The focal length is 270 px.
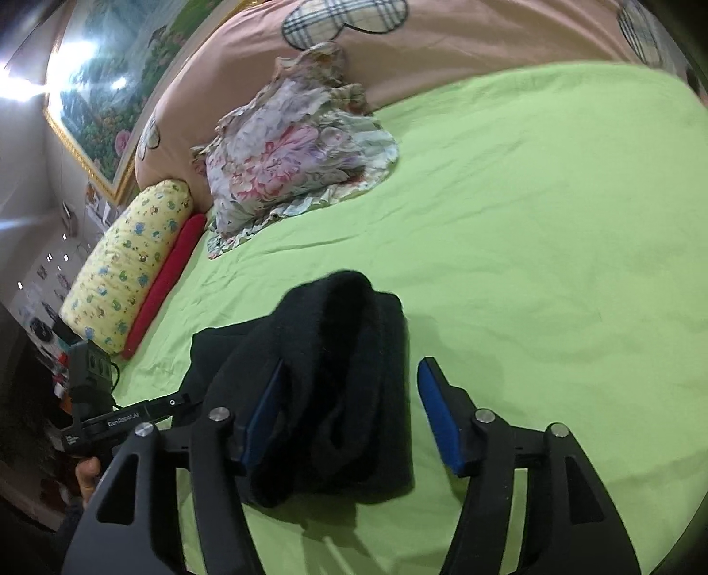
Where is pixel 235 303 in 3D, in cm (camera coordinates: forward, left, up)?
(36.7, 16.8, -1.6)

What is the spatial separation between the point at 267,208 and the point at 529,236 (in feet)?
1.404

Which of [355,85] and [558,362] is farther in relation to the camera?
[355,85]

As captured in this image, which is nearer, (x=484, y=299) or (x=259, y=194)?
(x=484, y=299)

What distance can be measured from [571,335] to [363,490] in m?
0.146

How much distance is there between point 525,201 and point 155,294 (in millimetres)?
765

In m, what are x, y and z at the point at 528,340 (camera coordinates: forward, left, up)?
(0.133, -0.102, -0.028)

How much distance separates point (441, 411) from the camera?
84 millimetres

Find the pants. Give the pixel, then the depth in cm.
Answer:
[336,389], 12.8 cm

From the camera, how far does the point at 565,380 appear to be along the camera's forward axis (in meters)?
0.107

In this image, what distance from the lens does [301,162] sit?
380 millimetres

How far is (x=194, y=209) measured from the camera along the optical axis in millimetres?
695

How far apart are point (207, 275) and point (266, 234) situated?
6.87 inches

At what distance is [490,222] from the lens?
0.201 meters

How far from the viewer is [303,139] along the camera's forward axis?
0.366 meters

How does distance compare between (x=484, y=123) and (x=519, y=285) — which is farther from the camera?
(x=484, y=123)

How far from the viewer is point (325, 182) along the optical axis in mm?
394

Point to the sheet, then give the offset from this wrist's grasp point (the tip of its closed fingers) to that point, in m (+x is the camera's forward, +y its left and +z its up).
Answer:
[531,265], offset (0.029, -0.122, 0.055)

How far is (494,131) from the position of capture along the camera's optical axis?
257 mm
